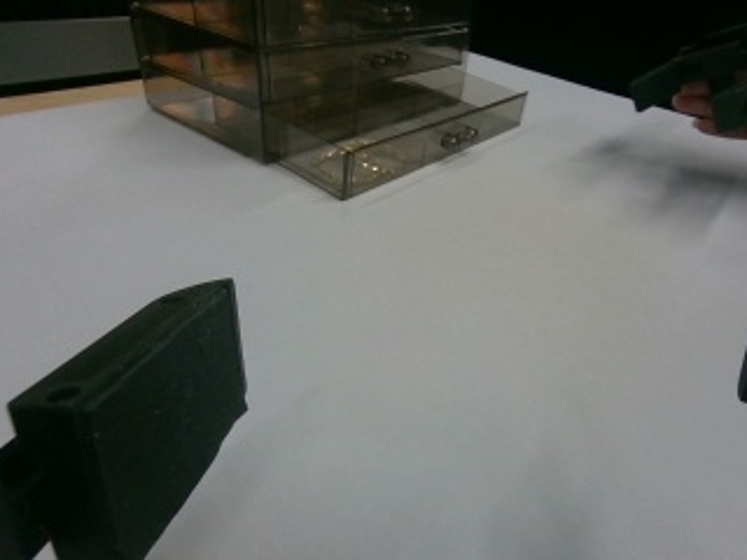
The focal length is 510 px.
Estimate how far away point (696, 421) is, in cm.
19.9
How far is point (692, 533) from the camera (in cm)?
16.0
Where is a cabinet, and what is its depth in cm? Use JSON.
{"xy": [299, 75], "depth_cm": 32.4}
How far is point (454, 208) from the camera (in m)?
0.318
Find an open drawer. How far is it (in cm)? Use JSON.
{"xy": [409, 141], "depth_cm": 33.1}
